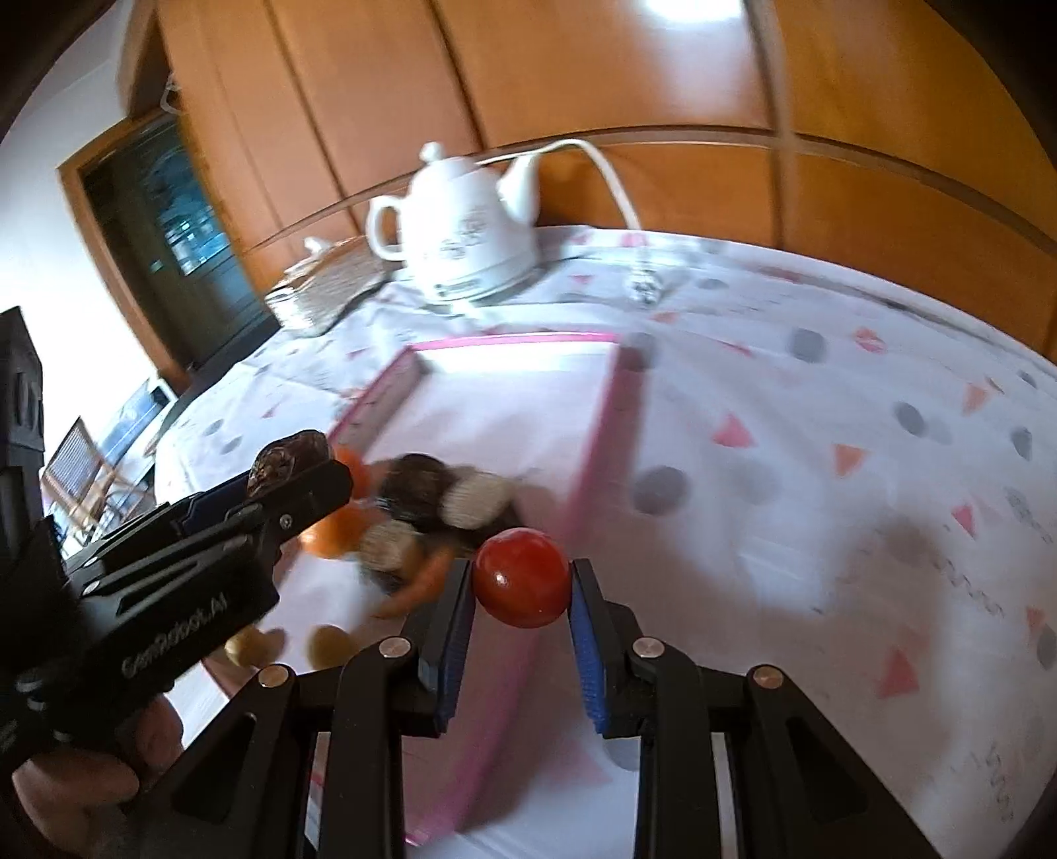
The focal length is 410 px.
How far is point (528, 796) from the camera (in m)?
0.12
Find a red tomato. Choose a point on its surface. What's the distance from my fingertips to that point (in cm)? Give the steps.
Where the fingertips would meet: pixel (523, 573), depth ≈ 12.9 cm
Red tomato: pixel (522, 579), depth ≈ 11.0 cm
Ahead = object depth - fingertip depth = 11.0 - 12.9 = -1.9 cm
Right of the fingertips ≈ 0.0 cm
Down from the fingertips ≈ -0.4 cm
Straight-line distance = √(ahead² + right² + down²) = √((-1.9)² + 0.0² + (-0.4)²) = 1.9 cm
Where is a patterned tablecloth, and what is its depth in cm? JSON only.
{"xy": [826, 463], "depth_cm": 18.7}
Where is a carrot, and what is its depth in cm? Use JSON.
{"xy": [423, 585], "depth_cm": 18.3}
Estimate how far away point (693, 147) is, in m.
0.30
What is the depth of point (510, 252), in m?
0.40
